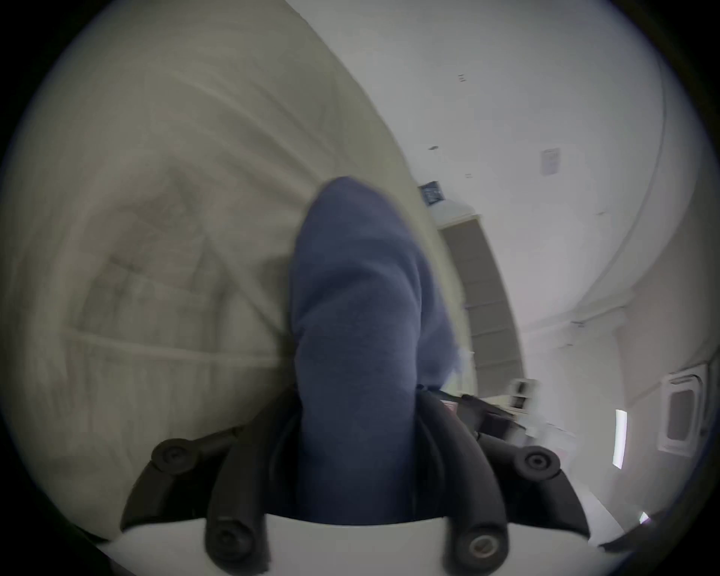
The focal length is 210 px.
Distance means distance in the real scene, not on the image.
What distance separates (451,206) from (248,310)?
1.528 metres

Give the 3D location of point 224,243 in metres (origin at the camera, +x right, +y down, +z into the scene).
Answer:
(-0.053, -0.018, 0.071)

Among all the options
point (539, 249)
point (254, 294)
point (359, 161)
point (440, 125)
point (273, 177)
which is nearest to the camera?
point (254, 294)

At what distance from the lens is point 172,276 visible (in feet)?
0.165

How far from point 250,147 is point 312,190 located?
5.2 centimetres

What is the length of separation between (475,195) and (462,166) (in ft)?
0.866

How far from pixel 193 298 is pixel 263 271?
1.35 inches

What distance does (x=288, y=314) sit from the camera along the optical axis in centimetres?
9.3

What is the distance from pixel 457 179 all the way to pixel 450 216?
0.326 m

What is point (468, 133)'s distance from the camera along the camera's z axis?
0.843 metres

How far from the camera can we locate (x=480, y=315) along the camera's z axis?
102.5 cm

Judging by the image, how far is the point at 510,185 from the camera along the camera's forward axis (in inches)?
43.19

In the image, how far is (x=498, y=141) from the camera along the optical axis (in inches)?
33.36

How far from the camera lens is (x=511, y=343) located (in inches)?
34.69

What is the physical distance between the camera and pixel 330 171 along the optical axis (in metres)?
0.162

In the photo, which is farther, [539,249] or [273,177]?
[539,249]

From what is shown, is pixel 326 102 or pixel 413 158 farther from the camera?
pixel 413 158

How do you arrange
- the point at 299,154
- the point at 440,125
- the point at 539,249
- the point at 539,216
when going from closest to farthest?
the point at 299,154
the point at 440,125
the point at 539,216
the point at 539,249

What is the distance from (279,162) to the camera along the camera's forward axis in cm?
10.6

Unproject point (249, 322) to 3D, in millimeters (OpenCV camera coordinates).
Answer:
(-43, 13, 75)

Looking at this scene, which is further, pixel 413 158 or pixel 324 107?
pixel 413 158

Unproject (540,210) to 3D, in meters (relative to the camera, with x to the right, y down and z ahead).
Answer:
(1.444, -0.633, 1.226)
